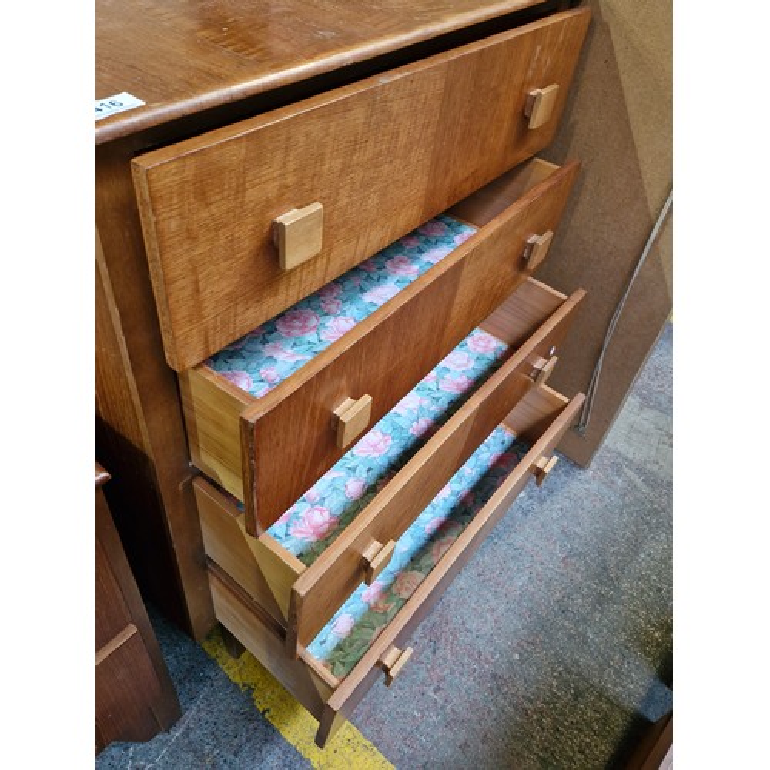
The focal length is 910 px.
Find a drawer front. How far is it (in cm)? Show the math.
Location: (339, 173)
Edge pixels: (154, 281), (585, 28)
Size in the image = √((585 - 154)² + (281 - 28)²) = 500 px
Physical size ≈ 62.4 cm
Distance = focal length · physical size / size in the image = 910 · 62.4 / 500 = 113.6 cm
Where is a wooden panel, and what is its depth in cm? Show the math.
Location: (142, 411)
Edge pixels: (100, 148), (197, 638)
Size in the image = √((197 - 100)² + (638 - 148)²) = 500 px
Physical size ≈ 69.2 cm
Distance = focal length · physical size / size in the image = 910 · 69.2 / 500 = 125.9 cm
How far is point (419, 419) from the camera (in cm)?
174.1
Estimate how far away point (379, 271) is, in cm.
155.0
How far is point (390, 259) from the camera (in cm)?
158.2
